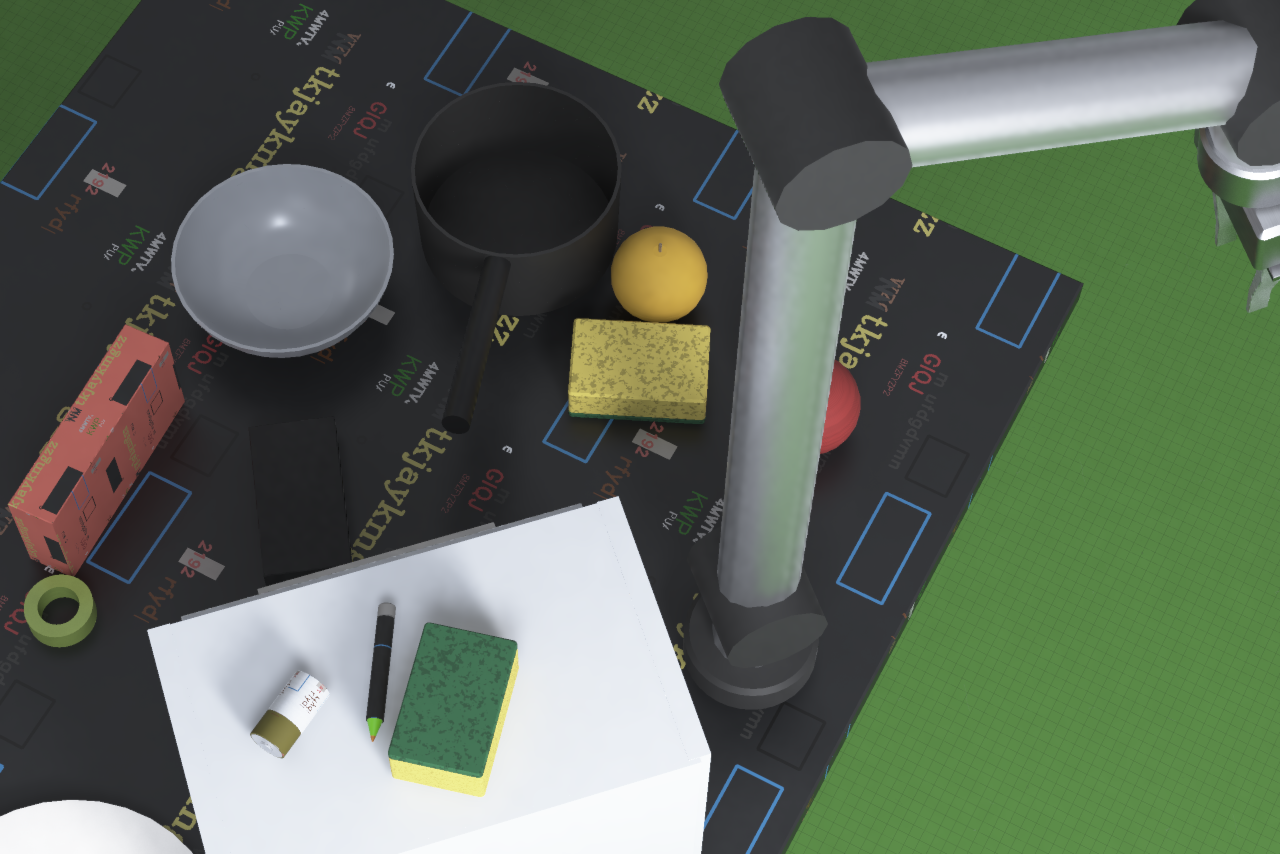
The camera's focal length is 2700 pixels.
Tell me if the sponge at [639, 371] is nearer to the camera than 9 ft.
yep

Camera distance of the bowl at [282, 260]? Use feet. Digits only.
7.4

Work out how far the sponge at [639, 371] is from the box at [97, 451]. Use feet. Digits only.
1.4

